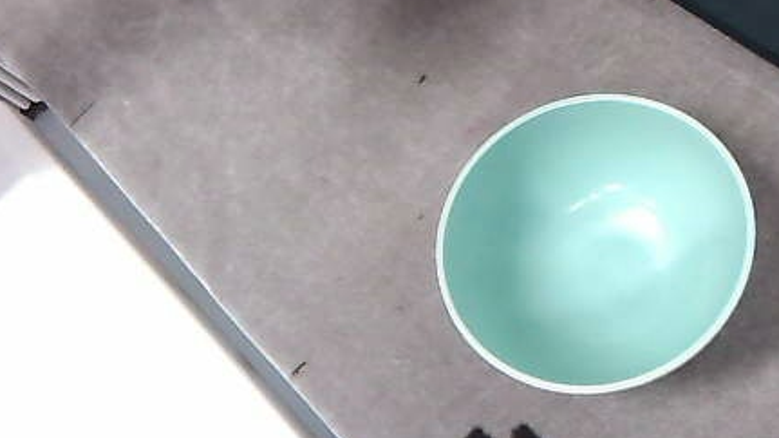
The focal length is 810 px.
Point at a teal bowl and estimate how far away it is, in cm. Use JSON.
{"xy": [597, 247], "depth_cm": 36.0}
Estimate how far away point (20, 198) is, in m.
0.470
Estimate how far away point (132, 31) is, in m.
0.491
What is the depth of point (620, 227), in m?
0.359
